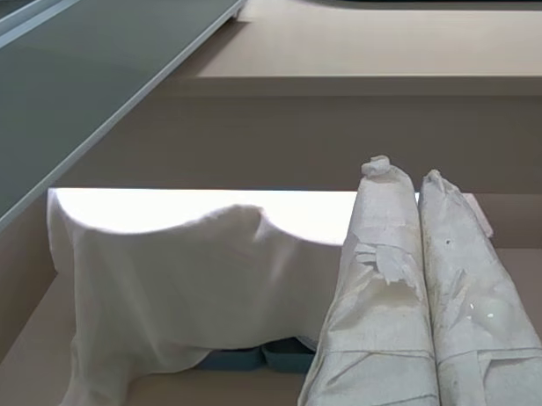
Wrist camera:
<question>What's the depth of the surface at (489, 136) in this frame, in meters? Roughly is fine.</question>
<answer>The camera is 0.39 m from the surface at (489, 136).</answer>
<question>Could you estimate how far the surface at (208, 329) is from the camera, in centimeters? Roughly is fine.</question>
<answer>Looks like 74 cm.</answer>
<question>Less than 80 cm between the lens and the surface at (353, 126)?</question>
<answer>Yes</answer>
